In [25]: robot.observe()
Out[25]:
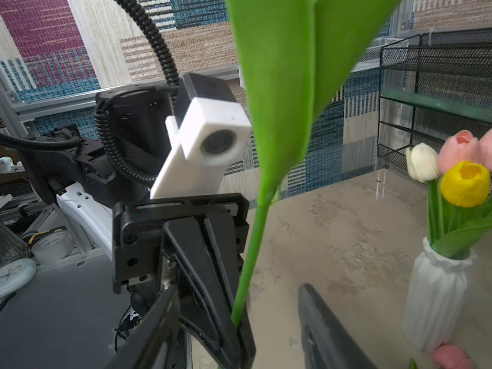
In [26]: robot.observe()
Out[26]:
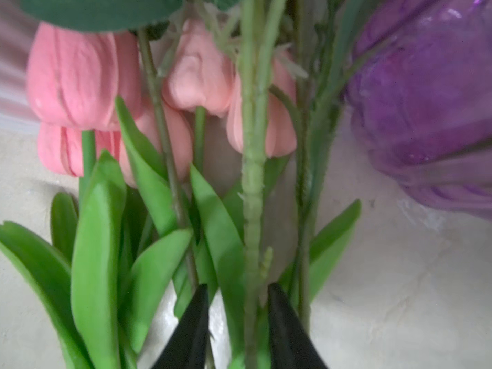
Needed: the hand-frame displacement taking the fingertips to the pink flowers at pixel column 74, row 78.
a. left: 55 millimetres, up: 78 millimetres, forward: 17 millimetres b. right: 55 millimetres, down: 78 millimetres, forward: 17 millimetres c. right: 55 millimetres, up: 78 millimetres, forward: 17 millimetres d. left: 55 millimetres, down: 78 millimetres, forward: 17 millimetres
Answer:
a. left: 55 millimetres, up: 78 millimetres, forward: 17 millimetres
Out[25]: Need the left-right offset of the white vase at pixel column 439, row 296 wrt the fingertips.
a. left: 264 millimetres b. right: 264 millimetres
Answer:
b. right: 264 millimetres
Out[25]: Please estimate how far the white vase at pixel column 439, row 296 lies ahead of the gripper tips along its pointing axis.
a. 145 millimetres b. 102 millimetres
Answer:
a. 145 millimetres
